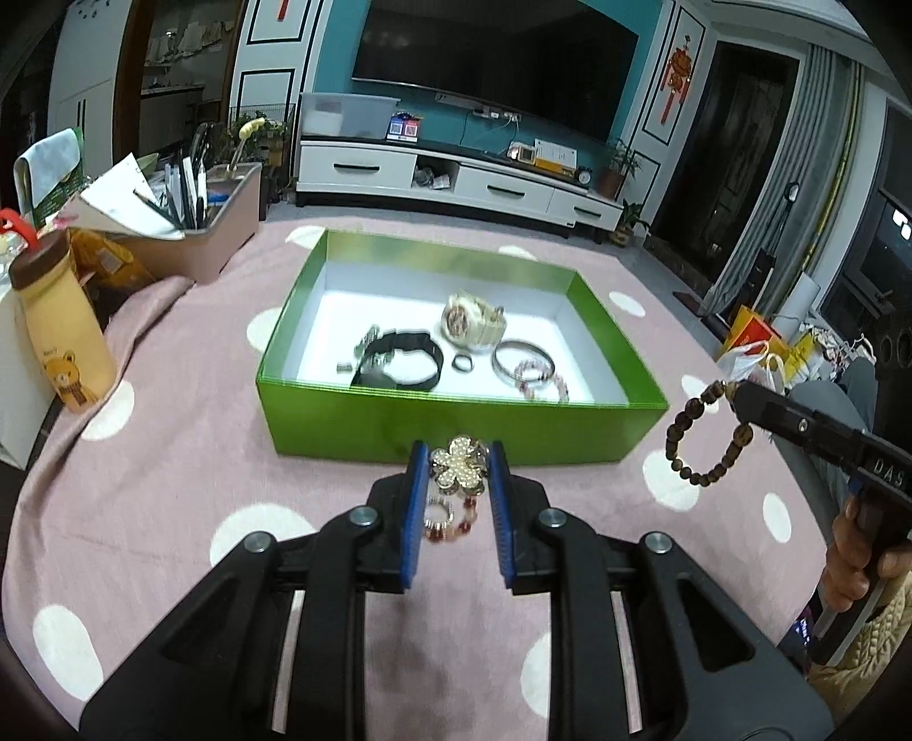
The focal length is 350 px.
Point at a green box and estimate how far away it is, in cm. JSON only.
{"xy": [314, 420], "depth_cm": 18.5}
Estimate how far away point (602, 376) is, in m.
0.312
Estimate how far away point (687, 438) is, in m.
0.316
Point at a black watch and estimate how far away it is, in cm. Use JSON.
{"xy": [394, 341], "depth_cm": 23.6}
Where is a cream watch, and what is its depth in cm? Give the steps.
Position in the image: (470, 322)
Edge pixels: (443, 311), (502, 336)
Span in the image = sqrt((502 - 443)^2 + (336 - 311)^2) = 64 px
Real span: about 6.1 cm
Distance from the camera = focal length * real span / span in the image = 350 * 6.1 / 64 = 33.4 cm
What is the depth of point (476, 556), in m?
0.192
